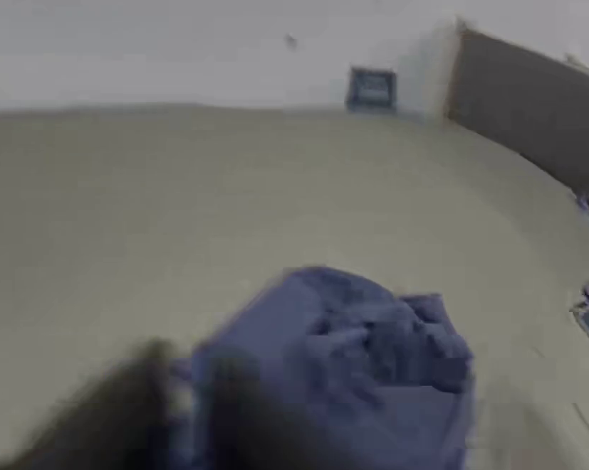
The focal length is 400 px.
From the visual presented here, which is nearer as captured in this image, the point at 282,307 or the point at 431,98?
the point at 282,307

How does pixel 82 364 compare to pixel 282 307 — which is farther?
pixel 282 307

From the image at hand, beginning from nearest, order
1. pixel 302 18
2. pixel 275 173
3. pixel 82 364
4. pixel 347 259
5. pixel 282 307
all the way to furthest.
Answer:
pixel 82 364, pixel 282 307, pixel 347 259, pixel 275 173, pixel 302 18

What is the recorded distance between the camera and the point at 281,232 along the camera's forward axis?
617 mm

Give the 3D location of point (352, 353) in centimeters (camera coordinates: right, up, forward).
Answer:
(5.9, -11.4, 38.5)

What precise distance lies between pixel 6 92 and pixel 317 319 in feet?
3.343

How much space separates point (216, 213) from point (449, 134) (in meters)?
0.865

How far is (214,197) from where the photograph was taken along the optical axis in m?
0.662

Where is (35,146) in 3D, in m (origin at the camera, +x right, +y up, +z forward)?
(-0.527, 0.176, 0.697)

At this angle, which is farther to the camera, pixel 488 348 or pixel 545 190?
pixel 545 190

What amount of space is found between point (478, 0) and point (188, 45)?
1.071m

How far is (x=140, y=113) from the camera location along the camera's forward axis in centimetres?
93.5

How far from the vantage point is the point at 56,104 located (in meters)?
0.931

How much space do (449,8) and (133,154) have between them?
1177 millimetres

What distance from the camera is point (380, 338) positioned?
40.5cm

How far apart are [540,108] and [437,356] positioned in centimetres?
89.4

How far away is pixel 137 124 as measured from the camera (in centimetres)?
87.7

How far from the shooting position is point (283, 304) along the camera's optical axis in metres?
0.457

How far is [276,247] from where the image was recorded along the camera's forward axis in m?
0.584

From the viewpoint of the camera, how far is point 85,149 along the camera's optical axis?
720 mm

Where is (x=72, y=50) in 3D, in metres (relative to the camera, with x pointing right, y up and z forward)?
(-0.569, 0.483, 0.867)

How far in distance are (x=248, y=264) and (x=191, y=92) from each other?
2.375ft

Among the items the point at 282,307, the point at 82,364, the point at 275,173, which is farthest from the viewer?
the point at 275,173
